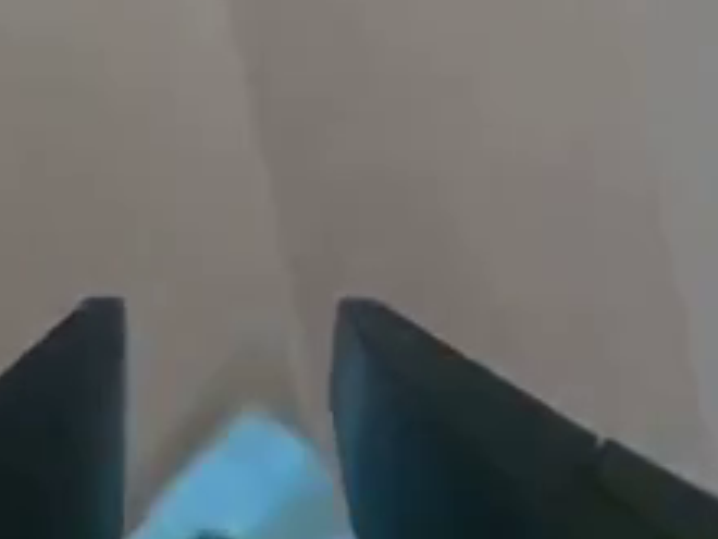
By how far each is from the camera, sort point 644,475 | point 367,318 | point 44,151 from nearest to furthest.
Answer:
point 644,475 < point 367,318 < point 44,151

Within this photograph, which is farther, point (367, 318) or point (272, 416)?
point (272, 416)

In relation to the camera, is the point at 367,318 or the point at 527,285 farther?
the point at 527,285

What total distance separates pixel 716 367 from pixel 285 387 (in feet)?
0.18

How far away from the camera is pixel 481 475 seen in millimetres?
72

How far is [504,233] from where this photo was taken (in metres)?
0.14

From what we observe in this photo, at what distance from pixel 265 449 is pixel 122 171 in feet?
0.13

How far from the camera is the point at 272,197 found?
5.42 inches

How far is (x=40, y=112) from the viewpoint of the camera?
0.13 m

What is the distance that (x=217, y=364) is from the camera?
0.14 meters

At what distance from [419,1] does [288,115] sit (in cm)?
2.2

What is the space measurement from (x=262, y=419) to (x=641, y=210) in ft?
0.18

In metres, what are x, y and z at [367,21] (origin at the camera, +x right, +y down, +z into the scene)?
(0.001, -0.032, 0.137)

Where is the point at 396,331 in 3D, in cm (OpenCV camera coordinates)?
(0.3, 0.5, 9.3)

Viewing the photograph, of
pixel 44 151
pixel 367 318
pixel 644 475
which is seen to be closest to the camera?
pixel 644 475

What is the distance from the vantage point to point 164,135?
134mm

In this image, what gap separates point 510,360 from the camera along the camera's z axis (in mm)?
146

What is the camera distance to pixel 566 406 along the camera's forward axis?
0.15 m

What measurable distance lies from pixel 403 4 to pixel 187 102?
0.099 feet

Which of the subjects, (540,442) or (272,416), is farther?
(272,416)

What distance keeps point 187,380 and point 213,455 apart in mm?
10

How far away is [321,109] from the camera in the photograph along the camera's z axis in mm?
137

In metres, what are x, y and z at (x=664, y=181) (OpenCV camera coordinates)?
(0.038, -0.012, 0.147)
